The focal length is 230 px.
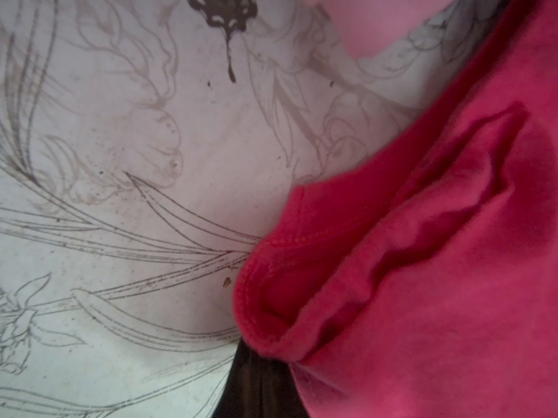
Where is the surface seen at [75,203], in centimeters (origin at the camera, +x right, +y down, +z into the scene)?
(-6.9, -0.2, 7.5)

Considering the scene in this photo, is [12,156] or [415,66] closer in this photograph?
[12,156]

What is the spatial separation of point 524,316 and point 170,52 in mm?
142

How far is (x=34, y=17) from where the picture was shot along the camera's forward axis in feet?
0.211

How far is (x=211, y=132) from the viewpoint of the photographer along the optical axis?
8.0 cm

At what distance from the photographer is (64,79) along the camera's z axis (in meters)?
0.068

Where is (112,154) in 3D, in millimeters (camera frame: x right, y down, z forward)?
(-56, -17, 75)

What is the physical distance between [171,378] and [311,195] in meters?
0.088

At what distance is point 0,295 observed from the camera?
0.247 ft

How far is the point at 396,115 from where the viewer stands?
0.091m

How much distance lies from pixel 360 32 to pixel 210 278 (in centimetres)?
8.8

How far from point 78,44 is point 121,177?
40 millimetres

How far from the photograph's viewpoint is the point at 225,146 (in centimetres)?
8.2

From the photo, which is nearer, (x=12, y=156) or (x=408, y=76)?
(x=12, y=156)

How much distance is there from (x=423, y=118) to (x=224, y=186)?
0.255 ft

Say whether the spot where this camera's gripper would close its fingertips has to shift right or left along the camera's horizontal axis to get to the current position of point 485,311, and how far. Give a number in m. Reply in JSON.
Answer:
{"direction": "right", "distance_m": 0.074}

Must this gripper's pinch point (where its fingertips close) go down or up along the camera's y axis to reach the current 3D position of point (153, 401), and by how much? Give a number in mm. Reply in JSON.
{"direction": "down", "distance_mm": 25}

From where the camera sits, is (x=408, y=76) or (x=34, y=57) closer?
(x=34, y=57)

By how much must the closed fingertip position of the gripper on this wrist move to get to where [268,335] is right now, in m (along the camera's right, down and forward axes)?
(0.003, -0.007, -0.013)

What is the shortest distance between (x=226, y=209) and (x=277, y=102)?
4.0 centimetres

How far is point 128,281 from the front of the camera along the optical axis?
3.27 inches

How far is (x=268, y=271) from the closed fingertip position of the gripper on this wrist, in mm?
28

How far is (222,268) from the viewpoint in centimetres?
8.9

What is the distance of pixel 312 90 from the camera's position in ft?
0.276

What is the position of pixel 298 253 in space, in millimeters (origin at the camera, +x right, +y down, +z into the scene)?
(7, 15, 89)
